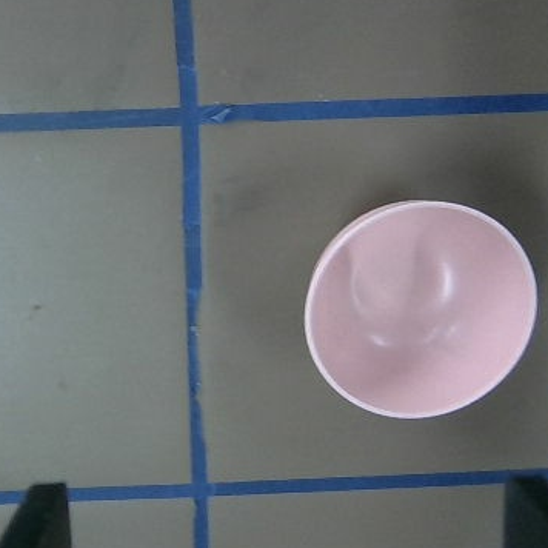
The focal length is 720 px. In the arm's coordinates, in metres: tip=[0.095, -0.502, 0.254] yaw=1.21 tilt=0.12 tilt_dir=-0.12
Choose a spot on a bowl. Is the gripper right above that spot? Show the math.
Bowl: at (422, 291)
Where the gripper would land: (240, 244)
Error right in the image ≈ 0.106 m
Error up in the image ≈ -0.033 m
Image right, in the arm's axes = (cos(yaw), sin(yaw)) = (cos(1.21), sin(1.21)) = (0.353, 0.936)
Image up, in the arm's axes = (-sin(yaw), cos(yaw)) = (-0.936, 0.353)
Move = error right × image right + error up × image up = 0.106 × (0.353, 0.936) + (-0.033) × (-0.936, 0.353) = (0.068, 0.088) m
Target = tip + move = (0.095, -0.502) + (0.068, 0.088) = (0.163, -0.414) m
Distance to move = √(0.068² + 0.088²) = 0.111 m
Lined up (within 0.02 m)? 0.111 ≥ 0.02, so no
